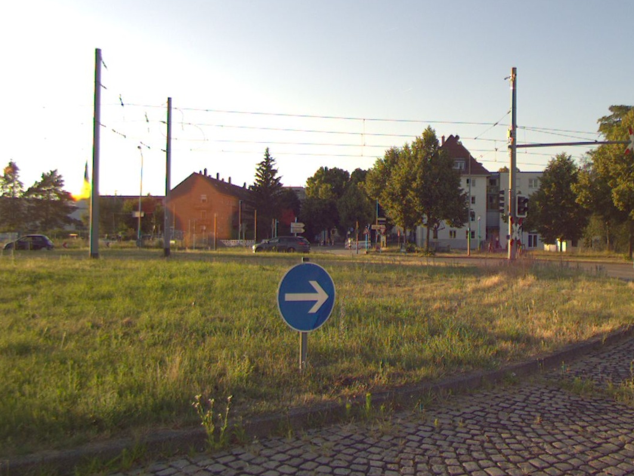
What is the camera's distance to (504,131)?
2551 cm

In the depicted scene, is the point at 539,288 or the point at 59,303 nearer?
the point at 59,303

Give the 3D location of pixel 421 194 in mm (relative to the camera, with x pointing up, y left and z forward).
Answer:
(3970, -10026, 55448)

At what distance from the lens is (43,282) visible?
11751mm

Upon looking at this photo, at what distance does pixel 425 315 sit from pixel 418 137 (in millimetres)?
51672

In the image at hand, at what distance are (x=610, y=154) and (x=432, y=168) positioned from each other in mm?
16889

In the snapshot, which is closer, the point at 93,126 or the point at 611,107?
the point at 93,126

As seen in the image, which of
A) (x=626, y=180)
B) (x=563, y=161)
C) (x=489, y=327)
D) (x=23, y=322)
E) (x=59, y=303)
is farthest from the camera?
(x=563, y=161)

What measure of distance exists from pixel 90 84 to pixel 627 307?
74.3 ft

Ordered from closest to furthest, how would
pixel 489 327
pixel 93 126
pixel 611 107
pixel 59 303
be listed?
pixel 489 327 < pixel 59 303 < pixel 93 126 < pixel 611 107

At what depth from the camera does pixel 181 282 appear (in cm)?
1145

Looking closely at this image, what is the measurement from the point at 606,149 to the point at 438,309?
40.7m

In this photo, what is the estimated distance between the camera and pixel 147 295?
9585 mm

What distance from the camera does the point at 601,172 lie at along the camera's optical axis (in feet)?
149

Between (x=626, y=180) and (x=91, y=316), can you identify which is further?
(x=626, y=180)

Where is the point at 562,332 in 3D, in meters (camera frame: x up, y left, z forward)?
(-1.15, -3.09, 7.15)

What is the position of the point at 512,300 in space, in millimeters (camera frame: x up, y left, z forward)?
(-1105, -3619, 10610)

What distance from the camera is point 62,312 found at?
26.5 ft

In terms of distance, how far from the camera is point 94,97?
25.3 meters

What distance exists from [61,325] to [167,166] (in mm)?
28061

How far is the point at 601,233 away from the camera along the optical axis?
6634cm

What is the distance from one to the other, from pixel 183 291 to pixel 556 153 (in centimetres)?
5714

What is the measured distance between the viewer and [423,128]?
58390mm
